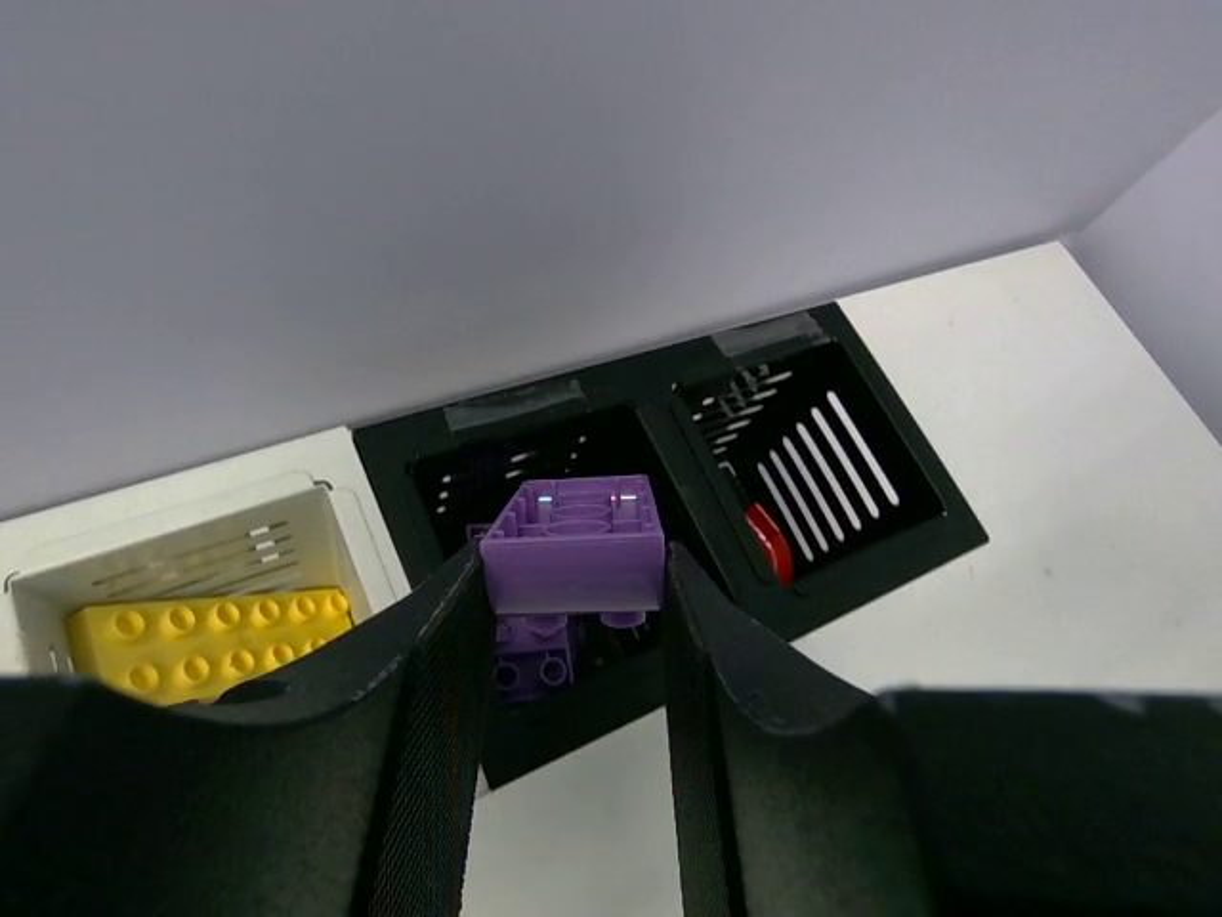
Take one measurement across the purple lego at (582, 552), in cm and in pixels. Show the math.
Real span: about 3.2 cm
Edges: (482, 552), (663, 552)
Apparent span = 663 - 482 = 181 px
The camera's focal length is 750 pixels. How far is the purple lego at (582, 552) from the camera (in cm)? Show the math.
Distance = focal length * real span / apparent span = 750 * 3.2 / 181 = 13.3 cm
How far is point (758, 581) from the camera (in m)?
0.23
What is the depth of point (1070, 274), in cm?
55.9
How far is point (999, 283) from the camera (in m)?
0.53
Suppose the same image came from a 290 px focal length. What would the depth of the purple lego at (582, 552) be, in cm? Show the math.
Distance = focal length * real span / apparent span = 290 * 3.2 / 181 = 5.1 cm
